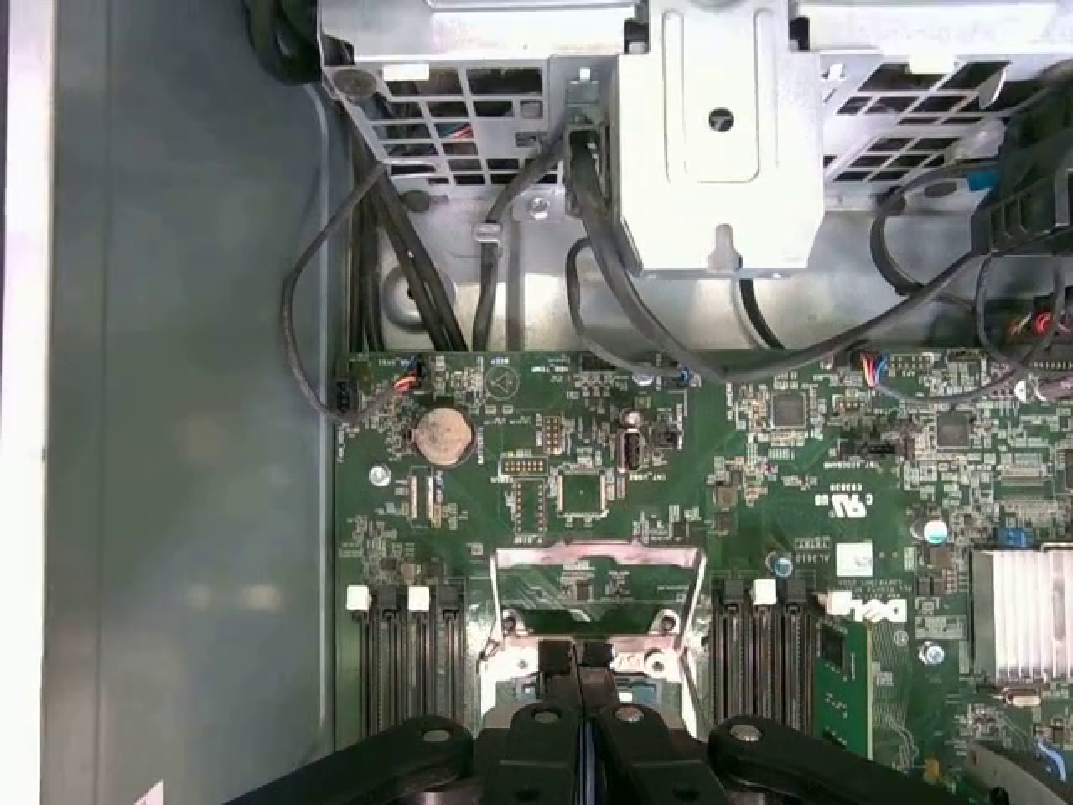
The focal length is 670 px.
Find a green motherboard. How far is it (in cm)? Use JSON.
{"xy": [798, 520], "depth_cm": 23.5}
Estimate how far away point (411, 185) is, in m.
0.245
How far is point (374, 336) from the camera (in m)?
0.253
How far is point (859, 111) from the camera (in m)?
0.190
